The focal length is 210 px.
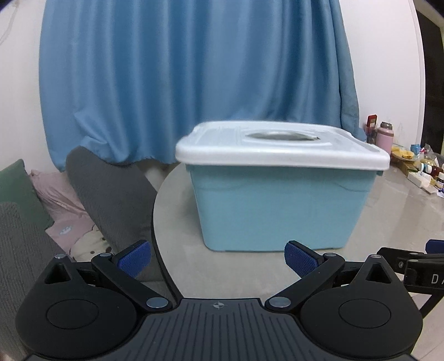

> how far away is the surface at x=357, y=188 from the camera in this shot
About 25.6 cm
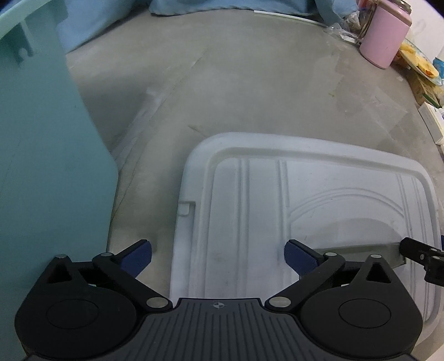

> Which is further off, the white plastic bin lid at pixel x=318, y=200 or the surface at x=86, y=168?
The white plastic bin lid at pixel x=318, y=200
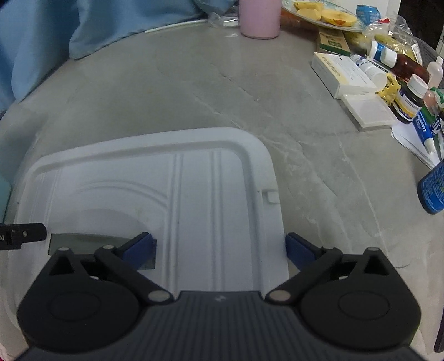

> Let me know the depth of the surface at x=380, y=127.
About 20.2 cm
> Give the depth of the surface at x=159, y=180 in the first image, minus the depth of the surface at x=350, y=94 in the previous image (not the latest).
82.7 cm
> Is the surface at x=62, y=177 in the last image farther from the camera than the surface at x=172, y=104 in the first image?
No
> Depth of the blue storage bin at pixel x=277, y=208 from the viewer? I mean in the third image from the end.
About 28.5 cm
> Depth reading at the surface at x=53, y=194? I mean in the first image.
About 99.9 cm
